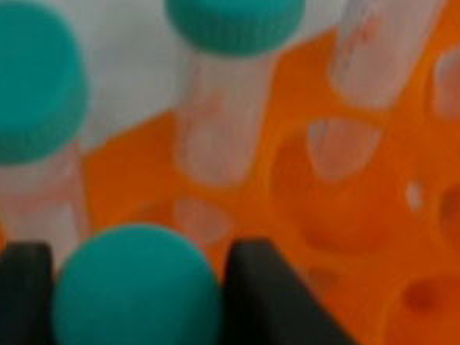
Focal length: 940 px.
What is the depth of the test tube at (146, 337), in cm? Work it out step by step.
Real span ~ 1.8 cm
Endpoints: (55, 337), (219, 337)
Apparent span = 219 - 55 = 164 px
Distance = focal length * real span / apparent span = 940 * 1.8 / 164 = 10.3 cm
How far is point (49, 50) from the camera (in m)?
0.13
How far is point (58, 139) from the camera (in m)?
0.13
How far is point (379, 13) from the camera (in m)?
0.16
